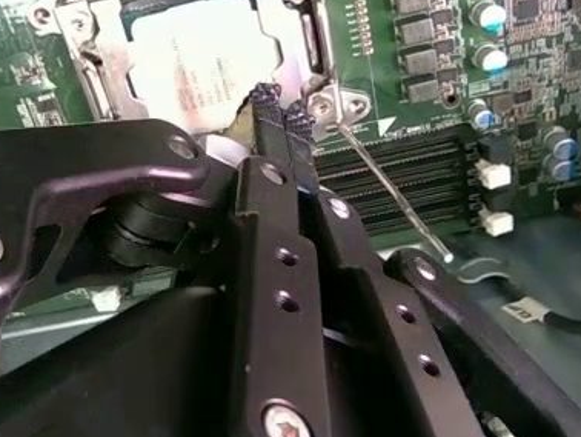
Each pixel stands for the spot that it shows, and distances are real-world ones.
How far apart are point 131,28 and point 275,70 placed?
0.048 meters

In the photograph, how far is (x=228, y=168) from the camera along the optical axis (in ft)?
0.407

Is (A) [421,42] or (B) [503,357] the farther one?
(A) [421,42]

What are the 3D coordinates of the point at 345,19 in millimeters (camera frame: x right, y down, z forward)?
(17, -64, 196)

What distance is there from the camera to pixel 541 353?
0.198 metres

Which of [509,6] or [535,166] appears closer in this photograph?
[509,6]

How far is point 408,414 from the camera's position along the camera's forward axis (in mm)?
78

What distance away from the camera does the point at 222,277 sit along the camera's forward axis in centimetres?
9.5

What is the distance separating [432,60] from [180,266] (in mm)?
125

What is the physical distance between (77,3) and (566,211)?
19.3 centimetres

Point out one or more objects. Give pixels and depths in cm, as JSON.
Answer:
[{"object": "thin lever rod", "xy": [405, 203], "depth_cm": 23.0}, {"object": "cpu", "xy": [189, 68], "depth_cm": 19.2}]

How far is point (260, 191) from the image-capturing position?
111 mm

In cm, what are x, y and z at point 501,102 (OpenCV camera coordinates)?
(7.1, -4.0, 21.4)

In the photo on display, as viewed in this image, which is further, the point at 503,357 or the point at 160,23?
the point at 160,23

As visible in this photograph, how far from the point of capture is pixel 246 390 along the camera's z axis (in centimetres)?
6.5

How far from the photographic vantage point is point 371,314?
0.095 meters

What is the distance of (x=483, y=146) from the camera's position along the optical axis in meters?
0.208
